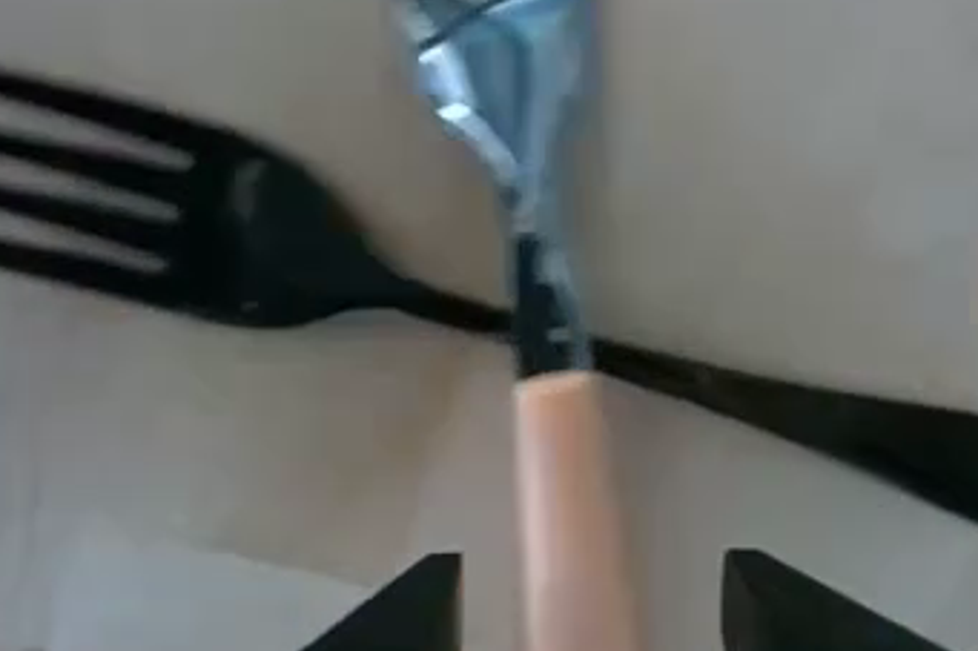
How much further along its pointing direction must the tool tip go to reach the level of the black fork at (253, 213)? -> 2.3 cm
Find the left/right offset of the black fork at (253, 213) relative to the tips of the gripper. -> 4.3 cm left
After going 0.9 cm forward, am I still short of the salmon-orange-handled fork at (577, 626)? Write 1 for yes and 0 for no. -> 1
